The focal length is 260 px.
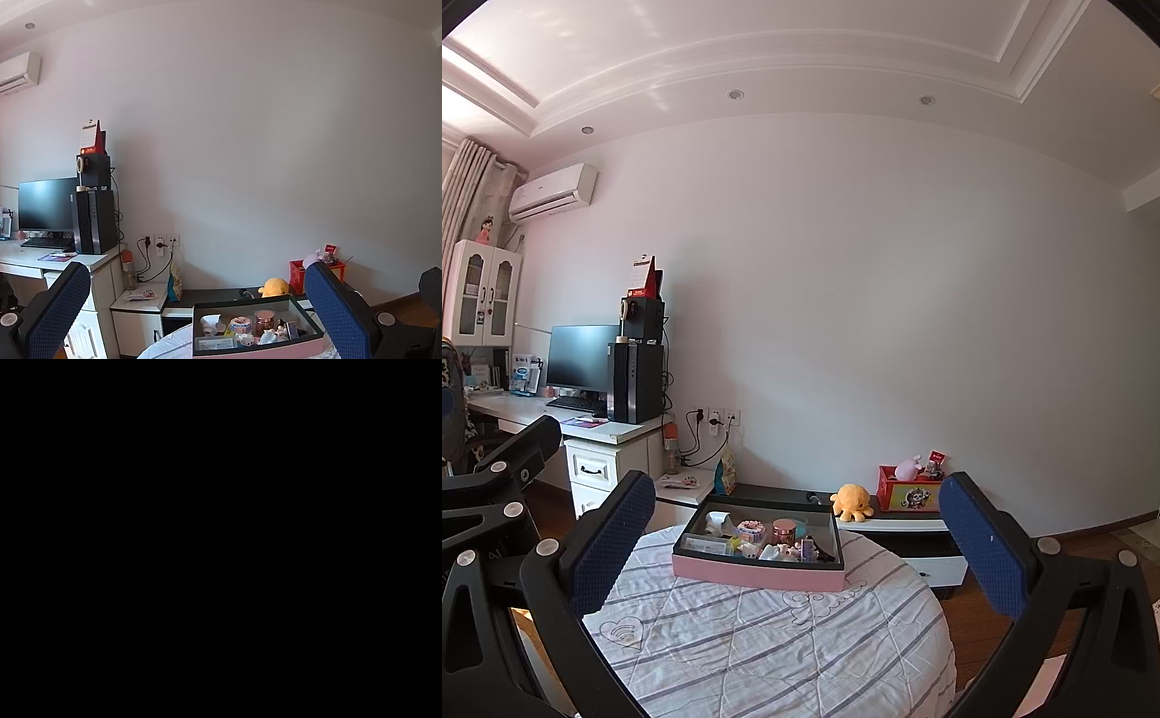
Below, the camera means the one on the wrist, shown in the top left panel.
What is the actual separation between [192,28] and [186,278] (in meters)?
1.82

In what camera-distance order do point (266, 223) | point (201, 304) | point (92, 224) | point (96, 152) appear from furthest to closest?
point (266, 223) > point (96, 152) > point (92, 224) > point (201, 304)

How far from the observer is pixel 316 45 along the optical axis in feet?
5.78

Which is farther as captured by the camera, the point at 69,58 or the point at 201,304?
the point at 69,58

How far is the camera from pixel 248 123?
5.614ft

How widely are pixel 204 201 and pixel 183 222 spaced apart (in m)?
0.20

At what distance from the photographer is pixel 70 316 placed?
8.3 centimetres

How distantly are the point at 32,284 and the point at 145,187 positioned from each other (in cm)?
136.5

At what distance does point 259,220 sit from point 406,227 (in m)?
1.27

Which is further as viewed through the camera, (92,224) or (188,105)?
(188,105)

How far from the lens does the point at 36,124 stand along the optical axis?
66.20 inches

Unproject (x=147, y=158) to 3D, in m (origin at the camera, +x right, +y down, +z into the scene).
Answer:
(-0.485, -0.141, 1.677)

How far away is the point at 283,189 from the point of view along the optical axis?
1.69 metres

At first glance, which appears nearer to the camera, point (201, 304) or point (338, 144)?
point (201, 304)

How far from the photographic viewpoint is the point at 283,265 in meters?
1.66

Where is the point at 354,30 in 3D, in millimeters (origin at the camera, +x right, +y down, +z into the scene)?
(1190, -1292, 1774)

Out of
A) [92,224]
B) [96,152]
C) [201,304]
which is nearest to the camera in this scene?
[201,304]

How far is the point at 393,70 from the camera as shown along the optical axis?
176.9 cm

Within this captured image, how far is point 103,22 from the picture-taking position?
5.702 ft

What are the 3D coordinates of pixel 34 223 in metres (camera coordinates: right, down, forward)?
(-1.302, 0.307, 1.465)

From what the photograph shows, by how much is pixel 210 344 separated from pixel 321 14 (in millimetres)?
2364

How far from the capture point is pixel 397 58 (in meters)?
1.77

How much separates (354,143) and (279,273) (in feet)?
3.53
